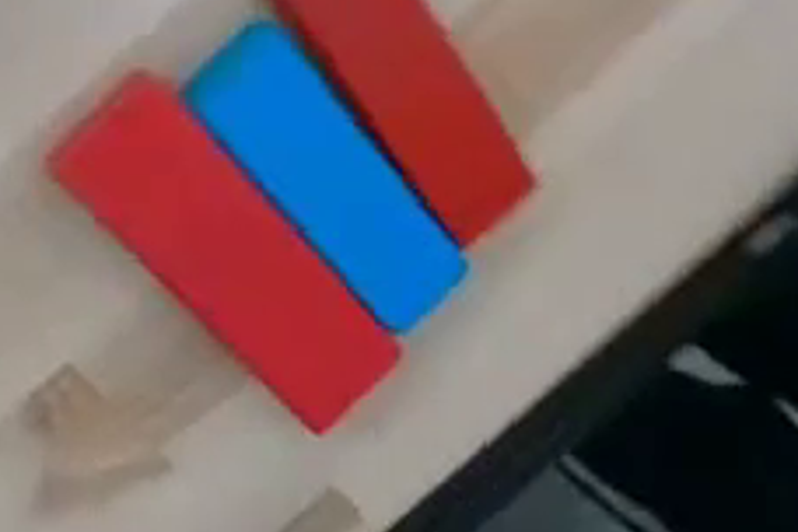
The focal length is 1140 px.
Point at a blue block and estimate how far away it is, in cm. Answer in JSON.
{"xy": [257, 92], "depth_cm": 23.3}
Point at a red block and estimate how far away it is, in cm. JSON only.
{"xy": [141, 162], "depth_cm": 23.1}
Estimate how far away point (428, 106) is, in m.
0.248
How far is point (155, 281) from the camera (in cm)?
25.9
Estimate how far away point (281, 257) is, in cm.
24.9
